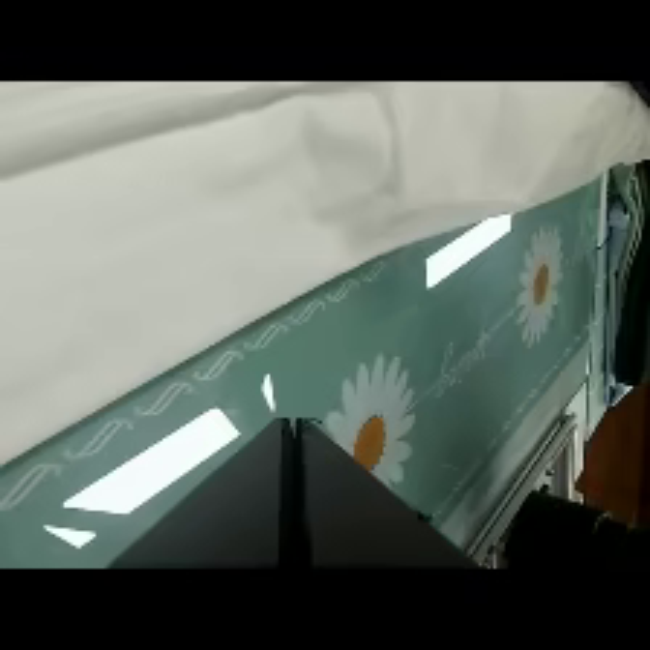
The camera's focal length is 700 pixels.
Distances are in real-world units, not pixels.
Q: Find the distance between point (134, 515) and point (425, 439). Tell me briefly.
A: Point (134, 515) and point (425, 439) are 27.2 cm apart.
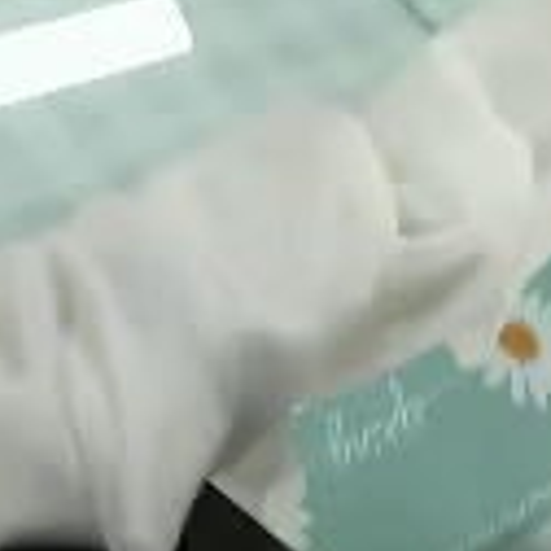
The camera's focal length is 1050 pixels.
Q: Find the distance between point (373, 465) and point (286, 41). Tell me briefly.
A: Point (373, 465) and point (286, 41) are 42.6 cm apart.
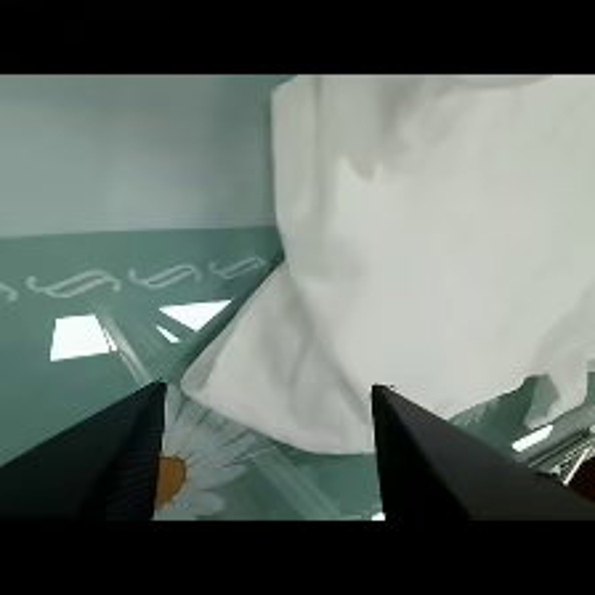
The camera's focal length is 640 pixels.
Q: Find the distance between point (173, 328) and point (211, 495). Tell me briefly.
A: Point (173, 328) and point (211, 495) are 11.9 cm apart.
